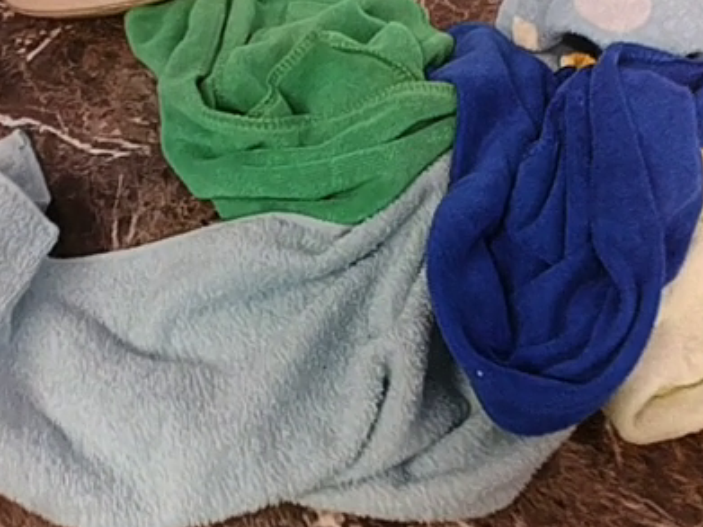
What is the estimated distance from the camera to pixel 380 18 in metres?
0.36

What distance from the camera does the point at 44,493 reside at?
0.21 m

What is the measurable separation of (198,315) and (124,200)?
93 mm

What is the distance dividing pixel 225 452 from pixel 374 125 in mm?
160

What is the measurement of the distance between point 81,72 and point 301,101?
17.6 centimetres

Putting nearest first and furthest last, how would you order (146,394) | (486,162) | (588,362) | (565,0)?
1. (588,362)
2. (146,394)
3. (486,162)
4. (565,0)

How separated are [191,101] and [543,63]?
215mm

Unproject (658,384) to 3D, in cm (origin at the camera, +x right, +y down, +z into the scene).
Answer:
(13.2, 5.0, 23.8)

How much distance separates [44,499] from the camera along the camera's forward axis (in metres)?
0.21

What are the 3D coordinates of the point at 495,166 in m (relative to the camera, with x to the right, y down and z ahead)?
(0.067, -0.044, 0.277)

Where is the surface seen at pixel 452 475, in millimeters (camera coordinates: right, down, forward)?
(40, 82, 229)

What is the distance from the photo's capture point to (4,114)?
0.36 metres

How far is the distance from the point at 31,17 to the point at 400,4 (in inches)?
11.46

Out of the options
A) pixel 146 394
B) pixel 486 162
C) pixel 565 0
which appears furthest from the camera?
pixel 565 0

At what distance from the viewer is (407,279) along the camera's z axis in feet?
0.91

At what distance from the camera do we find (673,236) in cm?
25.2

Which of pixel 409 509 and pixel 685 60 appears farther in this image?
pixel 685 60

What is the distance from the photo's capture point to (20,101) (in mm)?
365

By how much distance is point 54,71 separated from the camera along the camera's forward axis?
0.38 metres

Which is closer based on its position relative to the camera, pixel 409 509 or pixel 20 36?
pixel 409 509

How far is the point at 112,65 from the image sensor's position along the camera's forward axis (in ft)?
1.25

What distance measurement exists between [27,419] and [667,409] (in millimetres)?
276

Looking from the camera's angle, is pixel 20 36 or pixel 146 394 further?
pixel 20 36
